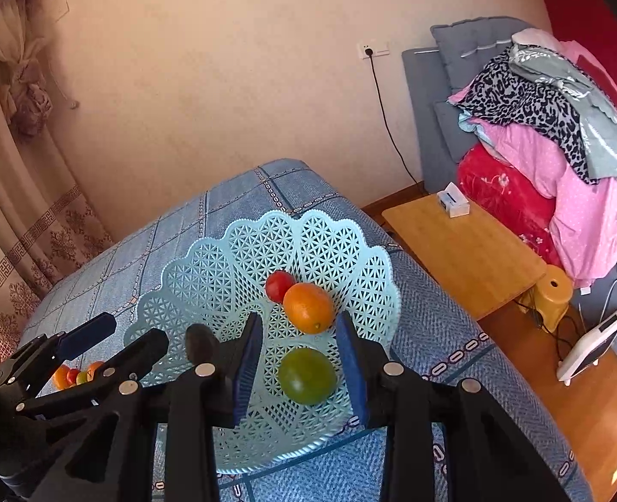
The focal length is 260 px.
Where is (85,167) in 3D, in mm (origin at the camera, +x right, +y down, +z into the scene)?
(-1033, -392, 850)

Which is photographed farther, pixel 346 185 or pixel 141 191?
pixel 346 185

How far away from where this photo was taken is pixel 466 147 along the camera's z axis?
3.509 ft

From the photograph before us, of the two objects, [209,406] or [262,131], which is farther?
[262,131]

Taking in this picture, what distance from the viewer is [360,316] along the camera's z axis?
18.2cm

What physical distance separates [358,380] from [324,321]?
10.6 cm

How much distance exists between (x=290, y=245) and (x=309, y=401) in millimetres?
148

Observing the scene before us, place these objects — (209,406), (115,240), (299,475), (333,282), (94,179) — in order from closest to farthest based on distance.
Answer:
(209,406)
(299,475)
(333,282)
(94,179)
(115,240)

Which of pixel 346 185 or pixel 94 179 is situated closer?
pixel 94 179

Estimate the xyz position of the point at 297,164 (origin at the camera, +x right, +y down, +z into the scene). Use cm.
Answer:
(-2.0, -16.1, 47.4)

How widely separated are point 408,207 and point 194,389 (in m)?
1.095

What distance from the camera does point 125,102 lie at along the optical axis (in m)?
0.791

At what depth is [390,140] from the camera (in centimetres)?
130.3

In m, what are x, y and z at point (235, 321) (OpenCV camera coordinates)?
(-0.069, 0.066, 0.235)

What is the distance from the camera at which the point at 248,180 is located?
485 mm

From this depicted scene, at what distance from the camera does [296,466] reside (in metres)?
0.123

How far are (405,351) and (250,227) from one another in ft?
0.596

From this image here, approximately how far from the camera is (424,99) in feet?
3.650

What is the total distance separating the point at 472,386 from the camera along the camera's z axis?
63mm

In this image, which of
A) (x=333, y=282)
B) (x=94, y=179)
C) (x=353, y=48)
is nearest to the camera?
(x=333, y=282)

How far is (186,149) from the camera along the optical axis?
1.014 meters

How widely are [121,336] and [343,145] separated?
4.080ft

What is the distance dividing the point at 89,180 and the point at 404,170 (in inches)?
66.87
